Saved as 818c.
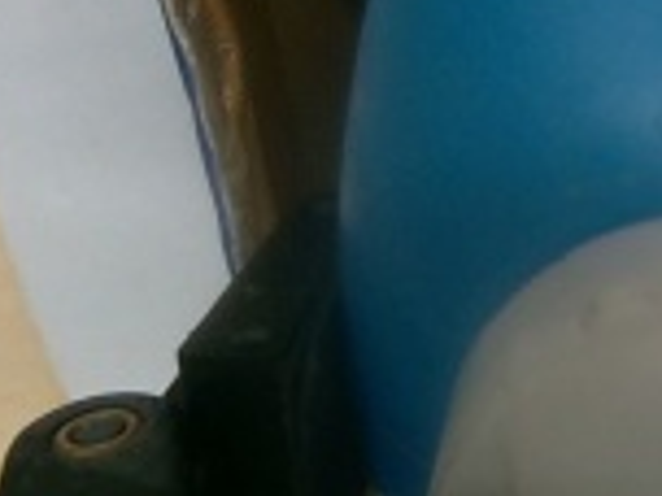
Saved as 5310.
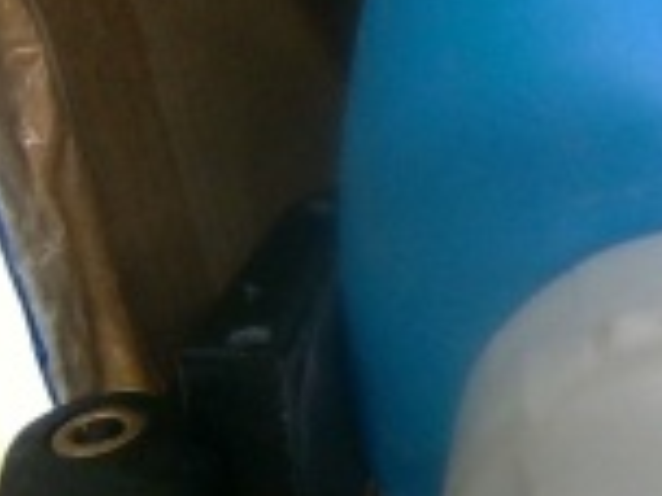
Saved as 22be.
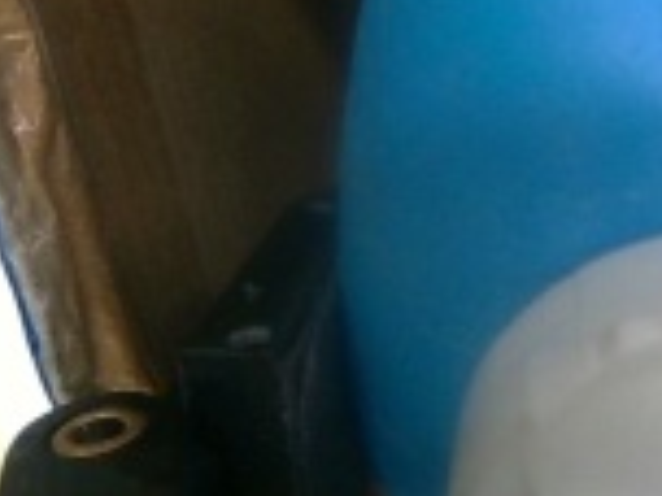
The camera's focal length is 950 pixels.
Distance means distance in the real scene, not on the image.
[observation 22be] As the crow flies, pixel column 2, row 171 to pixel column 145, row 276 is 14 millimetres.
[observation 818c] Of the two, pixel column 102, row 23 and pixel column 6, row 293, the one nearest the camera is pixel column 102, row 23.
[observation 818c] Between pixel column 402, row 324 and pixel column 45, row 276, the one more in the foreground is pixel column 402, row 324.
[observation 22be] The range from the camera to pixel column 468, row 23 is 71 millimetres.
